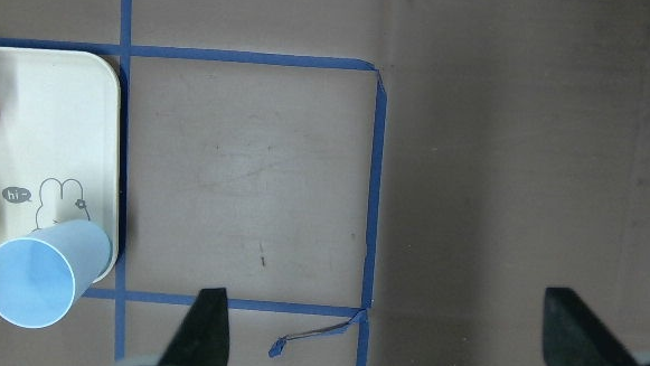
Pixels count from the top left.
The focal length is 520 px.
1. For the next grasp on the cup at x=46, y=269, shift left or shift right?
I'm going with left.
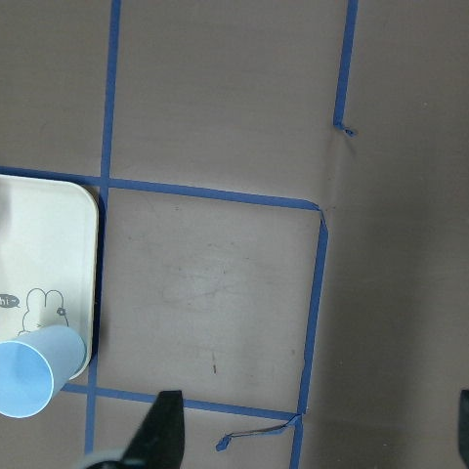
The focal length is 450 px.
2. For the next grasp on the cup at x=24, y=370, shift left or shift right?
I'm going with left.
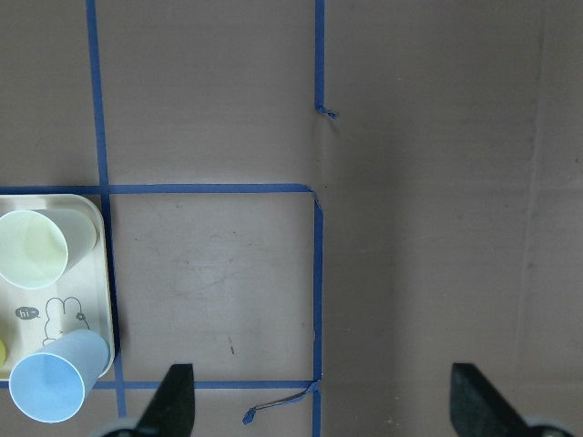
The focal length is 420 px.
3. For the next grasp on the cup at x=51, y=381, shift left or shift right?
I'm going with left.
